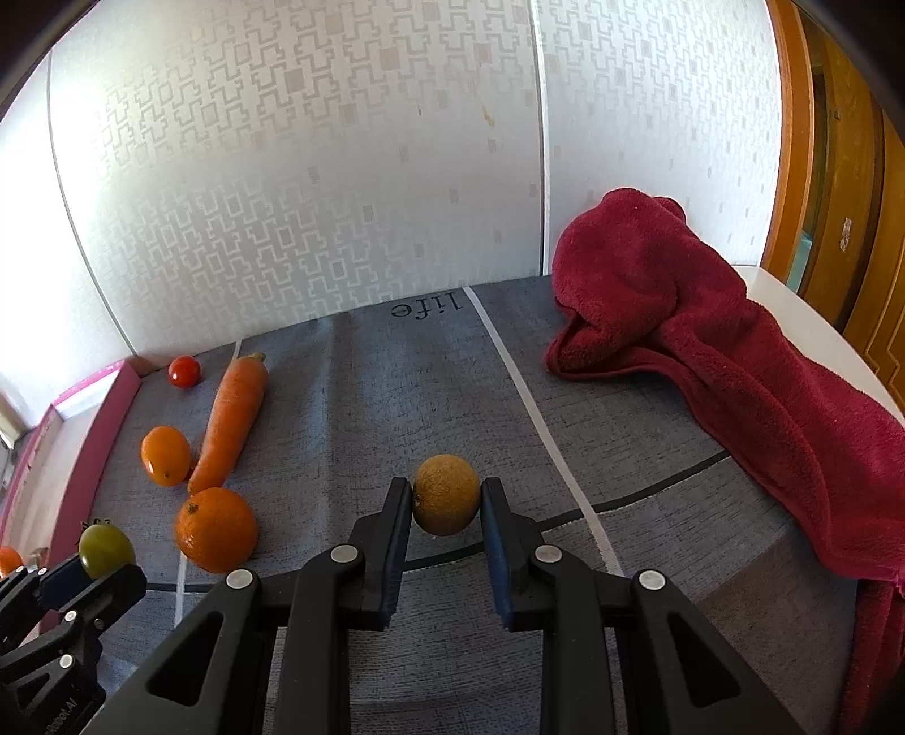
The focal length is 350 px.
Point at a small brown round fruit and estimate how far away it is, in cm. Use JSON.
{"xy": [446, 495], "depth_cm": 10.9}
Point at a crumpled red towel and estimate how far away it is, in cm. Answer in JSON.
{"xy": [706, 351], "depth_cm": 14.8}
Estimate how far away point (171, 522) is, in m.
0.14
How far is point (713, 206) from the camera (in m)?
0.24
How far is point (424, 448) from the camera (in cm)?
16.2
